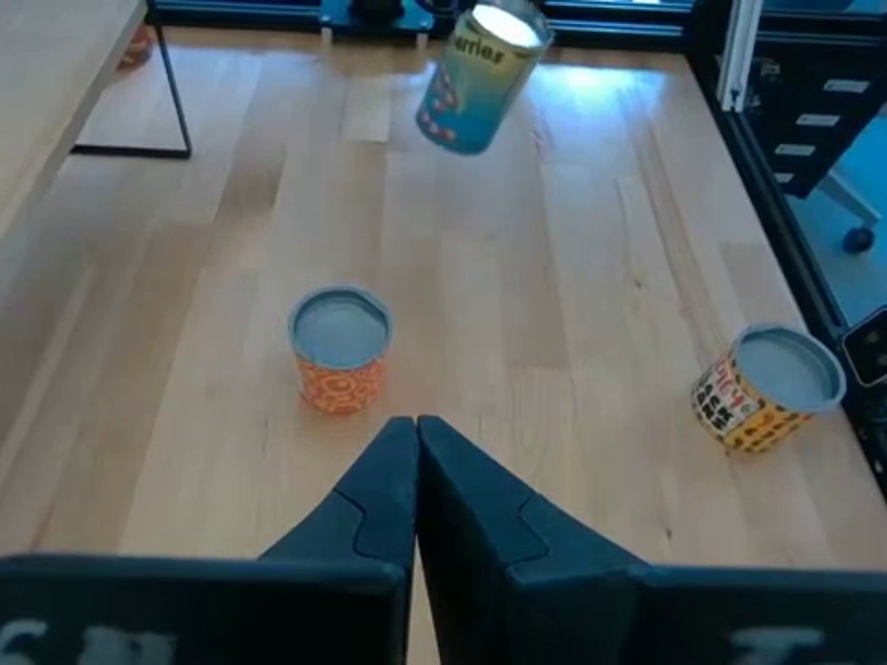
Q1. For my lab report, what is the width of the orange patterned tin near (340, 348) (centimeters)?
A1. 5.7

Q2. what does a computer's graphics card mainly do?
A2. renders images for the display

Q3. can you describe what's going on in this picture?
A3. a dark two-fingered gripper is reaching over a light wooden table with a few colorful cans on it. the table has a black frame around its edges, and there's a dark drawer unit off to the right. part of a raised wooden surface with a thin black leg shows at the upper left.

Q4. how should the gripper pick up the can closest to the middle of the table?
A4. open wide, grip its sides gently

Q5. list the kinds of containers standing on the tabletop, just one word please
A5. cans

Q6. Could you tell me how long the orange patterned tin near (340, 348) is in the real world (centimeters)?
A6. 8.4

